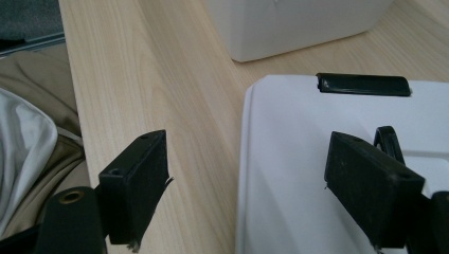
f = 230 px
In the real world, the longest dimension of the latch near (x=363, y=84) is about 68 millimeters.
The lid near (x=295, y=175) has a depth from the camera of 148 millimeters.
The latch near (x=363, y=84) lies at roughly 174 millimeters from the camera.
